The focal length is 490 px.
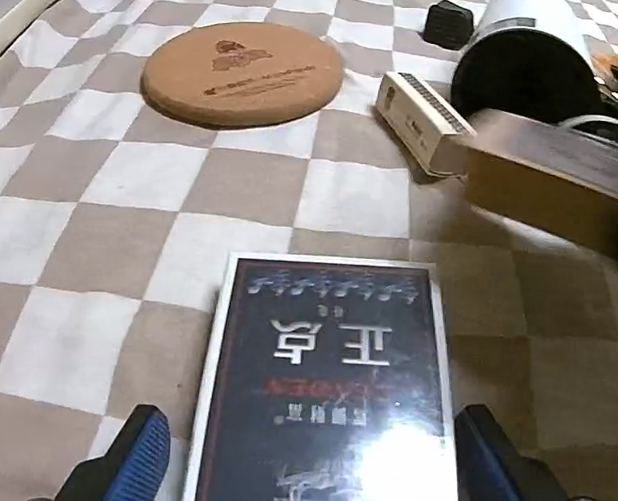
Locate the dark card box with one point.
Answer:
[324, 430]

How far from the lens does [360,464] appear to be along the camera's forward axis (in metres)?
0.097

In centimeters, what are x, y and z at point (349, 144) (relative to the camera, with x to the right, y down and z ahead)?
(1.6, -4.3, 19.6)

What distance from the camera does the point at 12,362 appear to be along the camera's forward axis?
0.121 meters

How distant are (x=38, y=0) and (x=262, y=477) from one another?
0.320 metres

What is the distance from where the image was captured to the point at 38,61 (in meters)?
0.243

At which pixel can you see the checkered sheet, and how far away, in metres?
[9,251], 0.149 metres

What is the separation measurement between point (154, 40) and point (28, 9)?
0.331 feet

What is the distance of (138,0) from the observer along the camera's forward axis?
289 mm

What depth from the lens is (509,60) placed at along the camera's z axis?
0.599 feet

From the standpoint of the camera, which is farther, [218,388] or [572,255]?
[572,255]

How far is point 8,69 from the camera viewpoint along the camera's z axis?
0.228 metres

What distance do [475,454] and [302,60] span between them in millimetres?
194

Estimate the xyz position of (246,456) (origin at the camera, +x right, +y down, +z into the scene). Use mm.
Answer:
(-14, 44, 99)

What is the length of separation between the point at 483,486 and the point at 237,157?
0.144 m

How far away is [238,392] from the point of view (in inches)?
4.35

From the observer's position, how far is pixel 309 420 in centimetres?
10.5

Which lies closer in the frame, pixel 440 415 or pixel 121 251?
pixel 440 415

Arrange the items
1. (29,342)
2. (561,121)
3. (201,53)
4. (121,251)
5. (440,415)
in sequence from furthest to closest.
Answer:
(201,53) → (561,121) → (121,251) → (29,342) → (440,415)
